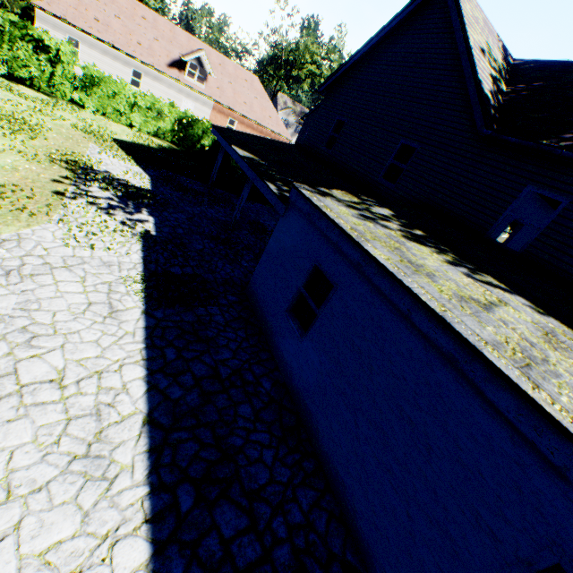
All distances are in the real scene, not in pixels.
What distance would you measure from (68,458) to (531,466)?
5.25 m

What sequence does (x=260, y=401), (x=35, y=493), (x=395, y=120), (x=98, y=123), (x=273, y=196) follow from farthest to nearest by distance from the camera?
(x=98, y=123) > (x=395, y=120) > (x=273, y=196) > (x=260, y=401) > (x=35, y=493)

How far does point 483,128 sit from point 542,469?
8.83m

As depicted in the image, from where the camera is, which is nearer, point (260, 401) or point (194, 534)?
point (194, 534)

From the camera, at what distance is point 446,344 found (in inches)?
143

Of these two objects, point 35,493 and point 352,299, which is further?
point 352,299

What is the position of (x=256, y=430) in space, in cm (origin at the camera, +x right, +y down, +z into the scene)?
(-54, 257, 512)

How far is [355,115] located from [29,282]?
13841 millimetres

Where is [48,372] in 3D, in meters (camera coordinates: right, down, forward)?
(-3.59, 1.30, 4.32)

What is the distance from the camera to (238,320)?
743 centimetres

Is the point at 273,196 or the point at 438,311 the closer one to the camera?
the point at 438,311

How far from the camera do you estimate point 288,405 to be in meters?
5.91

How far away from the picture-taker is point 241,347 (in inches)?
262

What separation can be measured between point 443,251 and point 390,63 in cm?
1066

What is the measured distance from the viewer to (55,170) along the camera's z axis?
955 cm

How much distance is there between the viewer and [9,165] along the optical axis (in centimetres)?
853

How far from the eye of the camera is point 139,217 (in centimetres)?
954

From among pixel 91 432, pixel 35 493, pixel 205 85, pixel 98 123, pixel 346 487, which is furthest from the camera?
pixel 205 85

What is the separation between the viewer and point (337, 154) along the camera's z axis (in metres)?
14.0

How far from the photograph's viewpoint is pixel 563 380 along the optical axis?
320 cm

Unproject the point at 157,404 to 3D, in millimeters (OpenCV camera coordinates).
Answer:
(-2115, 1925, 4684)

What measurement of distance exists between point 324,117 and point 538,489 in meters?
16.8

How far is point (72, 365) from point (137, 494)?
226 centimetres
